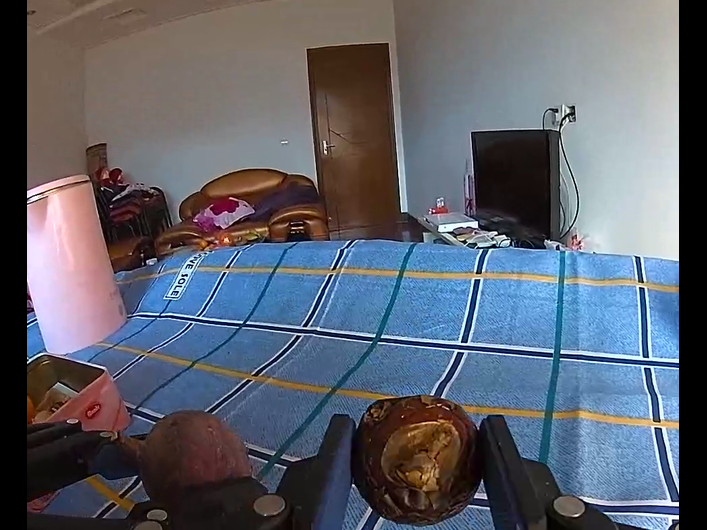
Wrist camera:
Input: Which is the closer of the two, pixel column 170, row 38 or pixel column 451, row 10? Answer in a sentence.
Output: Of pixel column 170, row 38 and pixel column 451, row 10, the shallower in depth is pixel column 451, row 10.
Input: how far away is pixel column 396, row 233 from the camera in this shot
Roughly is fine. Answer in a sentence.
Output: Relative to the camera, pixel column 396, row 233 sits at a depth of 4.2m.
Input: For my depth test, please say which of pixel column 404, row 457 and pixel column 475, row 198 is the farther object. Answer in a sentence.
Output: Checking pixel column 404, row 457 against pixel column 475, row 198, the farther from the camera turns out to be pixel column 475, row 198.
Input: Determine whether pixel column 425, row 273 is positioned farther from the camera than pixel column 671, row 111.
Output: No.
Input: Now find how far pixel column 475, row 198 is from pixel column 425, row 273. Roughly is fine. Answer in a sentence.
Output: From pixel column 425, row 273 to pixel column 475, row 198 it is 1.9m.
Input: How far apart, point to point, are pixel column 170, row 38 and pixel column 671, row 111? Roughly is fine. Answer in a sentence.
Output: Pixel column 170, row 38 and pixel column 671, row 111 sit about 4.6m from each other.
